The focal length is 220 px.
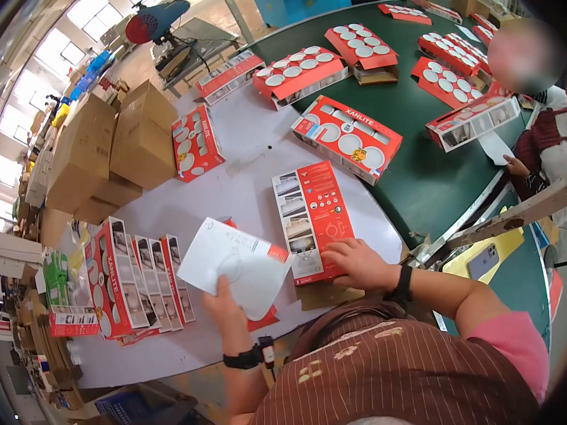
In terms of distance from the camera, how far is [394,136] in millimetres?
587

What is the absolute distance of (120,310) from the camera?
372mm

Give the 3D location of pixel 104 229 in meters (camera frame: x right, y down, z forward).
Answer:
(-0.491, 0.043, 0.449)

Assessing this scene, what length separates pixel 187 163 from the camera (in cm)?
74.2

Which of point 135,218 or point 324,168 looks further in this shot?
point 135,218

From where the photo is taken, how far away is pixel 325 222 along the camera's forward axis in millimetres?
572

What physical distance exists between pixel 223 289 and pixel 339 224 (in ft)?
1.096

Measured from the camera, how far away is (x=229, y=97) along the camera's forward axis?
0.871m

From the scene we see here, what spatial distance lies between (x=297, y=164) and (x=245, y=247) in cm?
38.0

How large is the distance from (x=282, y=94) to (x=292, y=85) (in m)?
0.053

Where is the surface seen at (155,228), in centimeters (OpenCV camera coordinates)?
(-53.9, 6.7, 81.1)

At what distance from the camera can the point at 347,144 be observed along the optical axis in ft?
2.014

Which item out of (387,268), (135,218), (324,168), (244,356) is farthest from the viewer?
(135,218)

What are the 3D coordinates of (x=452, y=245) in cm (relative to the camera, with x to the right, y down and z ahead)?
(51.4, 9.3, 50.7)

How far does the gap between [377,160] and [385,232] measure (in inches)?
8.22

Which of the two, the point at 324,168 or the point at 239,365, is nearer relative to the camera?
the point at 239,365

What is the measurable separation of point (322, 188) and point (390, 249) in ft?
0.871

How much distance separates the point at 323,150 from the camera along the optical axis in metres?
0.663

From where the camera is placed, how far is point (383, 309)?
1.191 feet

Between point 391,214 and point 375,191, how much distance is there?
0.085 metres

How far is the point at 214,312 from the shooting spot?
1.208 feet

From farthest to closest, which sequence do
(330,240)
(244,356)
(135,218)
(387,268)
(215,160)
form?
(135,218) > (215,160) > (330,240) > (387,268) > (244,356)
